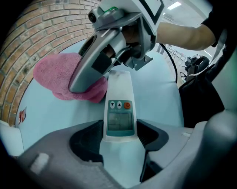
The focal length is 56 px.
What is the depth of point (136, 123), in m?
0.080
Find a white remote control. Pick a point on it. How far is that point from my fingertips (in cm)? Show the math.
Where the fingertips would meet: pixel (123, 118), depth ≈ 11.0 cm
White remote control: pixel (119, 110), depth ≈ 9.0 cm
Ahead = object depth − fingertip depth = 9.0 − 11.0 = -2.0 cm
Right of the fingertips ≈ -0.8 cm
Down from the fingertips ≈ -2.4 cm
Distance = √(ahead² + right² + down²) = √((-2.0)² + (-0.8)² + (-2.4)²) = 3.2 cm
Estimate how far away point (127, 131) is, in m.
0.074
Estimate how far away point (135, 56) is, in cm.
7.4
